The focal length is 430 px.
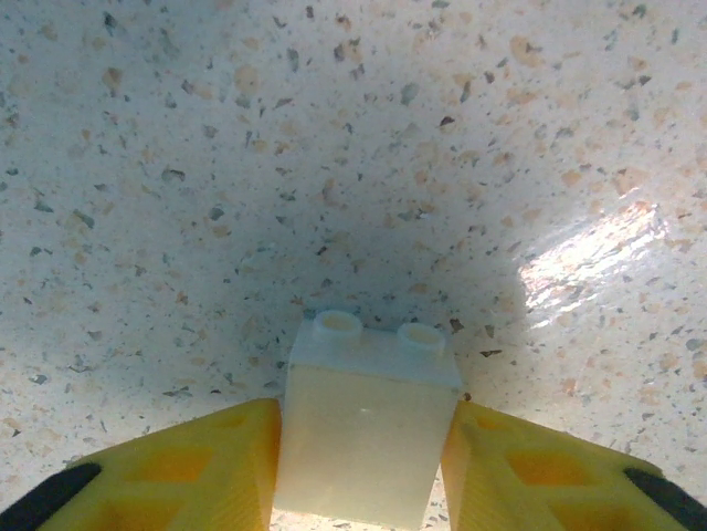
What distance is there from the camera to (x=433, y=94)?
0.07m

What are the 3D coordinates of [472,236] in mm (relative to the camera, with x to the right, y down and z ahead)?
(23, -5, 82)

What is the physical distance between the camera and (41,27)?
74mm

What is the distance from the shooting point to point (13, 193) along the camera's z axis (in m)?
0.09

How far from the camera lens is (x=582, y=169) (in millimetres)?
76

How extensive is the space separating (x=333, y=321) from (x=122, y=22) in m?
0.07

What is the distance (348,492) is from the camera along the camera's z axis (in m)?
0.09

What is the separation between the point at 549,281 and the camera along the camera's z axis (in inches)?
3.32

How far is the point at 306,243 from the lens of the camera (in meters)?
0.09

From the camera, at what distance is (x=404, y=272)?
86mm

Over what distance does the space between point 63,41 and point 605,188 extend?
100mm

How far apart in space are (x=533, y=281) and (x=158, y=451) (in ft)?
0.24

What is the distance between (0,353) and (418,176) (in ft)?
0.34

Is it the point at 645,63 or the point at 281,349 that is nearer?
the point at 645,63

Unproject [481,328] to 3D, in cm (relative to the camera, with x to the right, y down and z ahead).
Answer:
(2.6, 1.3, 8.9)

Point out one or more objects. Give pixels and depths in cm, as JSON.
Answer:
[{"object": "smooth cream two-stud brick", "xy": [370, 420], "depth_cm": 8.1}]

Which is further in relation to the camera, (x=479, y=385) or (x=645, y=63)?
(x=479, y=385)
